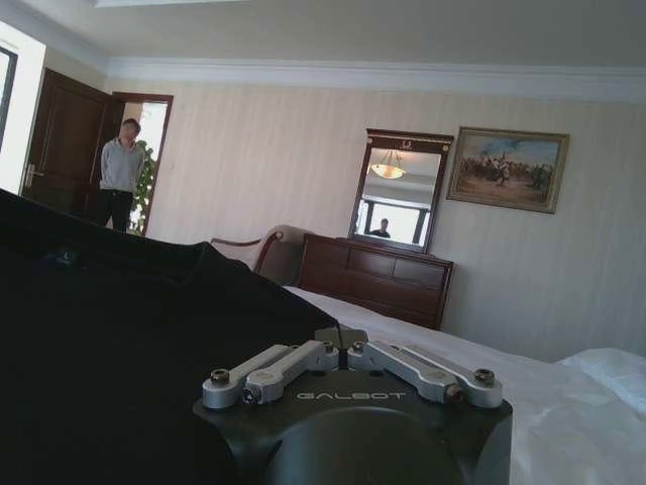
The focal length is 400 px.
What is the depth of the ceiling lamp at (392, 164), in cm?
338.6
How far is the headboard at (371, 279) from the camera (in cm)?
303.9
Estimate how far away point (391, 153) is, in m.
3.41
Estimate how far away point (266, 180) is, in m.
3.90
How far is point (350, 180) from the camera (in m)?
3.58
